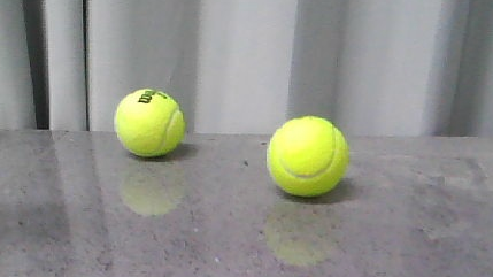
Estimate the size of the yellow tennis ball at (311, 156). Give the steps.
Actual span ≈ 6.5 cm
Opposite edges: (267, 156), (348, 156)
Apparent span = 348 - 267 = 81 px
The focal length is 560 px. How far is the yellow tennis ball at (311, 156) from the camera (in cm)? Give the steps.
Distance from the camera = focal length * actual span / apparent span = 560 * 6.5 / 81 = 44.9 cm
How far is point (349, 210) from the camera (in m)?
0.449
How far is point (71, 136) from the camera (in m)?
0.630
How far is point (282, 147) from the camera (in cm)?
44.6
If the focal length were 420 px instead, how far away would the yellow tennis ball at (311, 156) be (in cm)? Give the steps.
Distance from the camera = focal length * actual span / apparent span = 420 * 6.5 / 81 = 33.7 cm
